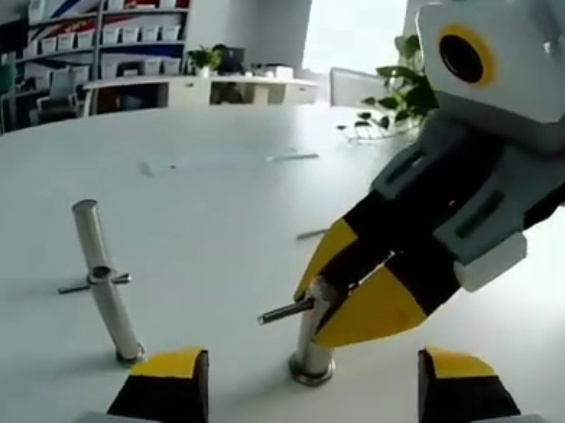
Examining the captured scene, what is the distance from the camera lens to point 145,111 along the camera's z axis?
83.5cm

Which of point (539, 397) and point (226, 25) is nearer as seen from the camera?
point (539, 397)

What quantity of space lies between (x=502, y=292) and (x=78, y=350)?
349 mm

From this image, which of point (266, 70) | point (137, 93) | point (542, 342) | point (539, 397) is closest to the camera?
point (539, 397)

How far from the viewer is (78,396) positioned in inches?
4.65

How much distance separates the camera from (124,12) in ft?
11.90

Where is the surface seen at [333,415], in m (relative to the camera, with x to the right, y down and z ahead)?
(0.025, 0.107, 0.134)

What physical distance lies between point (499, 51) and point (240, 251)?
9.24 inches

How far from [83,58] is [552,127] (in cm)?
541.2

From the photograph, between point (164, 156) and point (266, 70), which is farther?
point (266, 70)

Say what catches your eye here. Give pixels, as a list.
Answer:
- cotter pin (286,312)

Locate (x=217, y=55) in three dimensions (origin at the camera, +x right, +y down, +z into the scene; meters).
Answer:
(-0.732, -1.696, 2.985)

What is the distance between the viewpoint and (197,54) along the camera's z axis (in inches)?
115.66

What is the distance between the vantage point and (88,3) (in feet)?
11.36

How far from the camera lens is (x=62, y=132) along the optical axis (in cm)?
61.4

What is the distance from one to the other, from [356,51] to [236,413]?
12.656 ft

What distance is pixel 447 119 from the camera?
5.57 inches

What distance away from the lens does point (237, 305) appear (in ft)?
0.67
